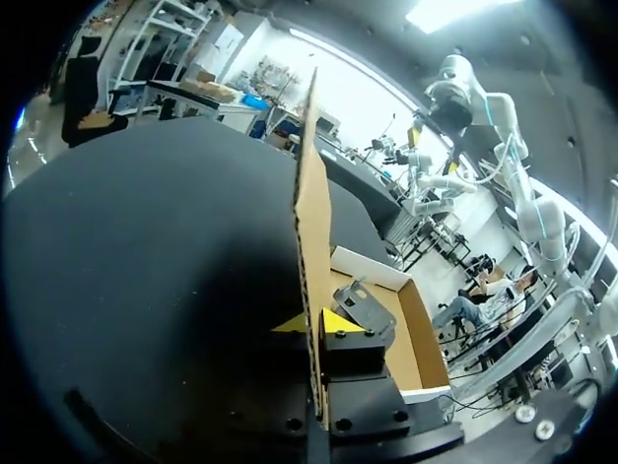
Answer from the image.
The nearer to the camera, of the surface at (183, 384) and the surface at (358, 317), is the surface at (183, 384).
Relative to the camera, the stand located at (365, 306) sits at a depth of 247 mm.
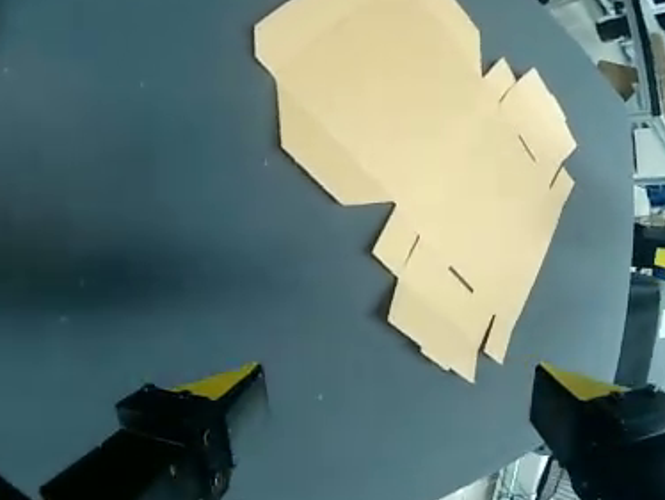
The nearer to the camera, of the surface at (356, 111) and the surface at (184, 105), is the surface at (184, 105).
Relative to the camera, the blank located at (418, 141) sits at a depth of 316 mm.
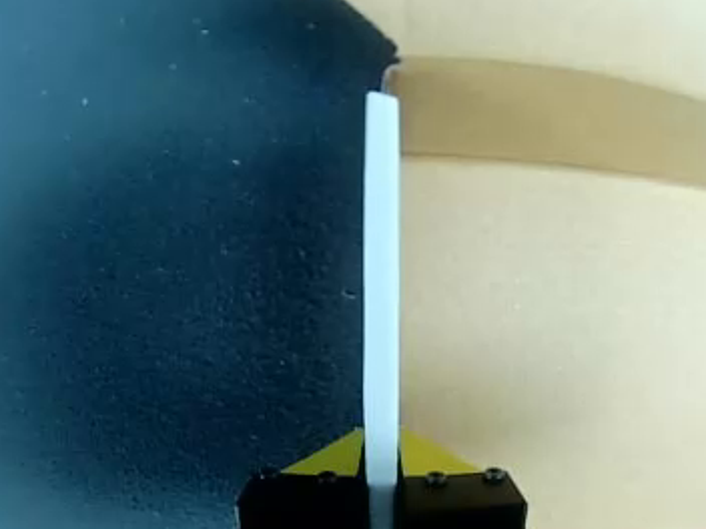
Relative to the camera, the box located at (602, 333) sits at a depth of 106 mm.
